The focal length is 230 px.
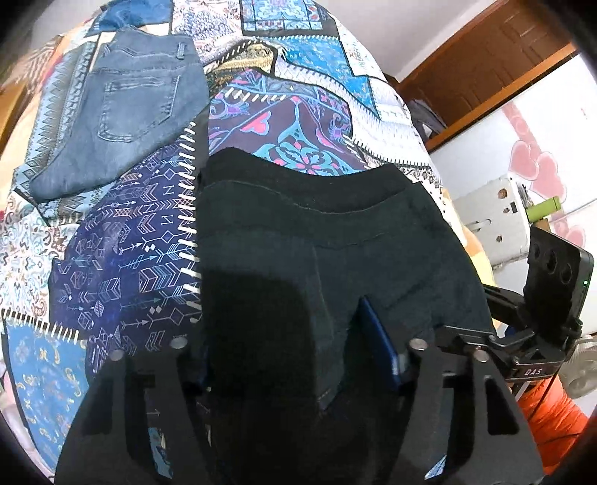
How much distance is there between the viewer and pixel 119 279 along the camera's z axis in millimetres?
119

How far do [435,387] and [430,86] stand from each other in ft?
7.94

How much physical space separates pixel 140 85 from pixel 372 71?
46.9 centimetres

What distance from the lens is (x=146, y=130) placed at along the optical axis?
200 millimetres

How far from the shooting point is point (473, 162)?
3.351 feet

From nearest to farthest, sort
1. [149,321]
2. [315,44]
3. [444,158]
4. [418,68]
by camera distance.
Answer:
[149,321] < [315,44] < [444,158] < [418,68]

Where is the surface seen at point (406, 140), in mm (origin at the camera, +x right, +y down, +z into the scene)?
(219, -208, 405)

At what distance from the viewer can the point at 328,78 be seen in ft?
0.92

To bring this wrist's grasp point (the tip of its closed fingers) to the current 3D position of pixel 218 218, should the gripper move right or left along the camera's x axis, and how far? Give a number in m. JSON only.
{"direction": "left", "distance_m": 0.046}

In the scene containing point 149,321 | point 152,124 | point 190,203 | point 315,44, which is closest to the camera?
point 149,321

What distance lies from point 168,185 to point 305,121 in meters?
0.16

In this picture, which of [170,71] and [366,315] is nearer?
[366,315]

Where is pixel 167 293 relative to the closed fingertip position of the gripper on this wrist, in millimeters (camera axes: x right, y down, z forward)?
(-77, -4, -14)

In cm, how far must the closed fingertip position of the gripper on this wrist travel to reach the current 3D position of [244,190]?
7.4

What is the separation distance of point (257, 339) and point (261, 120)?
189 mm

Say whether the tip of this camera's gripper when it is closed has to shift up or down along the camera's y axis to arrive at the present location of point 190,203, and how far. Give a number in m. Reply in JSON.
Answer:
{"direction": "up", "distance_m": 0.061}

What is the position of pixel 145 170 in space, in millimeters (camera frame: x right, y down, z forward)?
(-142, -65, 170)

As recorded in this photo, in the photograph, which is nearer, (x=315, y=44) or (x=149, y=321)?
(x=149, y=321)

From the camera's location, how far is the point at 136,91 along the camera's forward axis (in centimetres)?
20.6

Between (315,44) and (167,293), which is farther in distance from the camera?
(315,44)

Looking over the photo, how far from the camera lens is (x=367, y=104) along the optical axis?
1.243 ft

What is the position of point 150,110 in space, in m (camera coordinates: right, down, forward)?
(-0.188, -0.164, 0.209)

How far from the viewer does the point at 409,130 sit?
0.42 meters

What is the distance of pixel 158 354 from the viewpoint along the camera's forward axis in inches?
2.61

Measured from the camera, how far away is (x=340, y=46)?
39.1cm

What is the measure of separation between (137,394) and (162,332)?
0.06 m

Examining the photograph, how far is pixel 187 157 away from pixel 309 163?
112 millimetres
